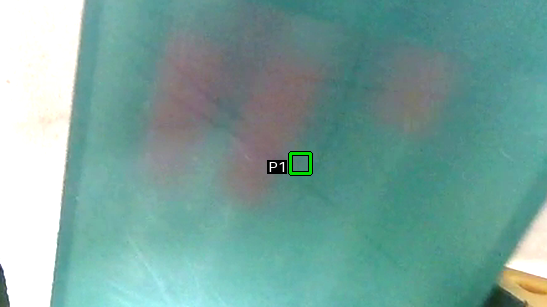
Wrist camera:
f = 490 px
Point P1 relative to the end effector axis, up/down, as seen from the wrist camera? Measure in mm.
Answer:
30mm up.
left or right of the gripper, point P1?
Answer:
Right.
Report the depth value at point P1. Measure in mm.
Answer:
About 78mm.
